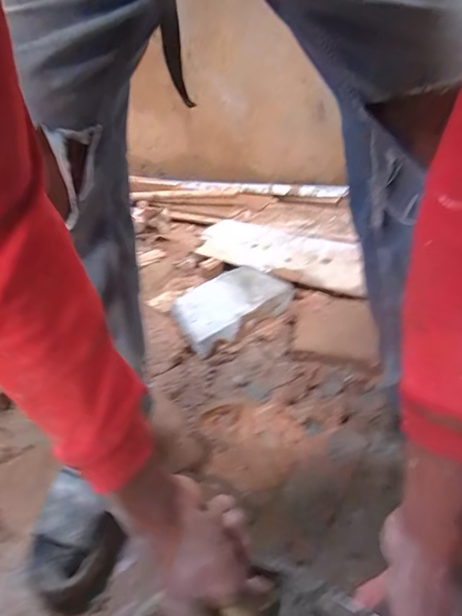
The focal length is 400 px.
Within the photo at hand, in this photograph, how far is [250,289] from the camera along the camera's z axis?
1108 mm

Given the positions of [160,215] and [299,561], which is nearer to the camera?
[299,561]

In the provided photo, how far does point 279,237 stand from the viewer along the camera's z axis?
1.387 m

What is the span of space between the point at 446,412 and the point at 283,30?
5.789ft

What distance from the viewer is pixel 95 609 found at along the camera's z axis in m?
0.537

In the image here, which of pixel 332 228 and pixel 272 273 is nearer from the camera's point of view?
pixel 272 273

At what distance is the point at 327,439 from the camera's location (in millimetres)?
741

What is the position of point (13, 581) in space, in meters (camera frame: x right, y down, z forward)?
(-0.313, 0.395, 0.576)

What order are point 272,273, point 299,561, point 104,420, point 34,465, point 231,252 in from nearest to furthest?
point 104,420
point 299,561
point 34,465
point 272,273
point 231,252

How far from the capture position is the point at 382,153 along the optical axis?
1.562 feet

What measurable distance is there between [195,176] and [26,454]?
5.414 feet

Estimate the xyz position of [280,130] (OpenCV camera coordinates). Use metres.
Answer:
(0.212, -0.758, 1.708)

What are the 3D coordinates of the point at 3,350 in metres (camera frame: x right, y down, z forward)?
(-0.145, 0.027, 0.256)

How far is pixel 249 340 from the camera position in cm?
99.3

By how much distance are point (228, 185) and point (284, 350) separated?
109.3 cm

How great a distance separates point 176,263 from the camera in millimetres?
1382

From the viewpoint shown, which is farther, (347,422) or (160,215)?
(160,215)

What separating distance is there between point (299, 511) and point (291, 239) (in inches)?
36.80

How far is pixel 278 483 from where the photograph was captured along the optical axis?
664mm

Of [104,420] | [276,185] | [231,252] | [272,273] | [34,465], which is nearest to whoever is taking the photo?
[104,420]

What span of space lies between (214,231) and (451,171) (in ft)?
4.205

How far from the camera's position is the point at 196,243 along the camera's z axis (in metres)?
1.494

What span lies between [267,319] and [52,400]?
0.807 metres
